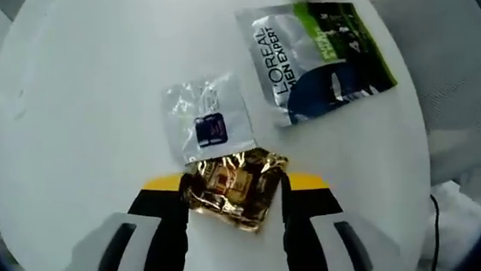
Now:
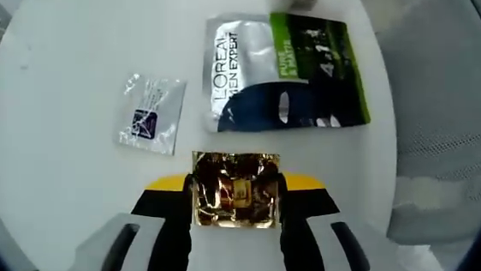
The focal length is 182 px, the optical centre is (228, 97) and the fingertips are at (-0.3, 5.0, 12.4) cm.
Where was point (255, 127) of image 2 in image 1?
[321, 110]
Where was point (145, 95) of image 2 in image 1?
[199, 101]
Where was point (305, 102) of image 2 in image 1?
[349, 78]
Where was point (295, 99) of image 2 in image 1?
[342, 77]
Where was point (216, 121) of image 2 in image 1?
[286, 114]
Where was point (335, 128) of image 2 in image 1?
[375, 95]
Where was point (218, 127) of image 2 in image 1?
[290, 120]
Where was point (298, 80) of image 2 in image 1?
[338, 60]
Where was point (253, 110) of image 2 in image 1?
[314, 95]
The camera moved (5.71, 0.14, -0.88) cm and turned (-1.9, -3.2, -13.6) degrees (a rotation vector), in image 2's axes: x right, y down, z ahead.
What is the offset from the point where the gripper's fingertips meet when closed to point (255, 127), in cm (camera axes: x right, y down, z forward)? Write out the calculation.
Match in image 1: (321, 110)
Lens distortion: too large to triangulate
Estimated depth: about 13.8 cm
Right of the camera = (x - centre x) * depth / focal length = (255 - 228) * 13.8 / 182 = 2.0 cm
Down from the camera = (y - centre y) * depth / focal length = (127 - 97) * 13.8 / 182 = 2.3 cm
From the fingertips = (right, down, depth) - fingertips = (2.0, 2.3, 13.8) - (-0.3, 5.0, 12.4) = (2.3, -2.7, 1.4) cm
Between the fingers? no
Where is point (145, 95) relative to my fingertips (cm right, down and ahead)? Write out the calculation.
Match in image 1: (199, 101)
Lens distortion: too large to triangulate
Estimated depth: about 14.8 cm
Right of the camera: about -7.3 cm
Down from the camera: about -0.2 cm
From the fingertips = (right, down, depth) - fingertips = (-7.3, -0.2, 14.8) - (-0.3, 5.0, 12.4) = (-7.0, -5.2, 2.4) cm
Between the fingers? no
